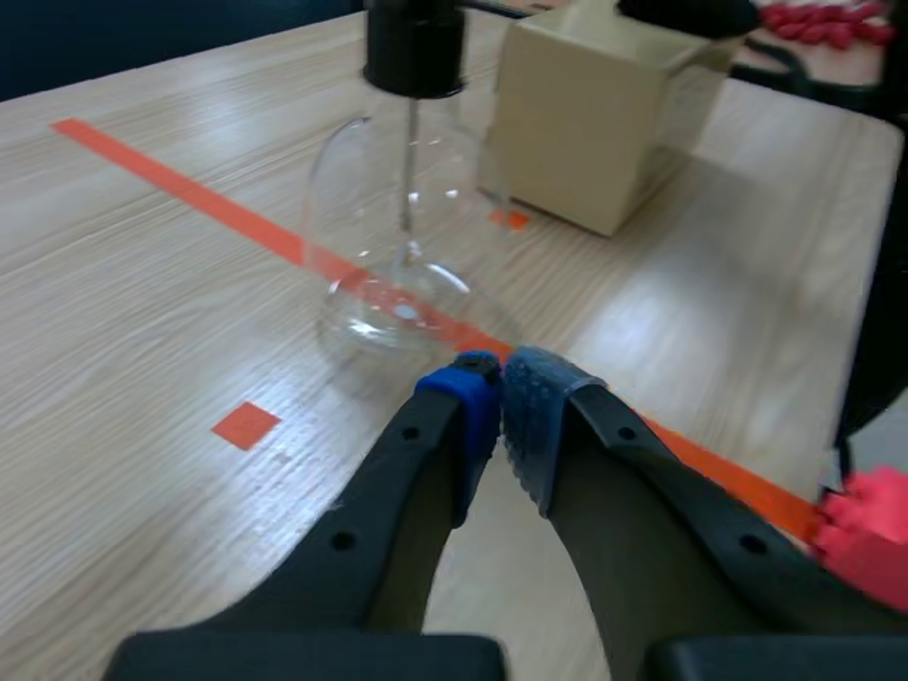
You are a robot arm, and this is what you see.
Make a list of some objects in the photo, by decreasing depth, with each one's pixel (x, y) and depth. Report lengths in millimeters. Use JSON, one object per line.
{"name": "red plastic object", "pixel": [776, 20], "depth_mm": 786}
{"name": "red plastic object", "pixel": [790, 30], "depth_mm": 755}
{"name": "red plastic object", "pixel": [881, 34], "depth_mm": 748}
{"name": "red plastic object", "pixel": [813, 34], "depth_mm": 738}
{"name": "red plastic object", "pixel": [840, 36], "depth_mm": 732}
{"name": "beige box", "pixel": [598, 107], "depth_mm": 312}
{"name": "clear glass jar", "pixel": [405, 209], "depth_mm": 220}
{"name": "black round object", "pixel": [413, 47], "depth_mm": 191}
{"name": "red plastic object", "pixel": [861, 538], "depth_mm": 188}

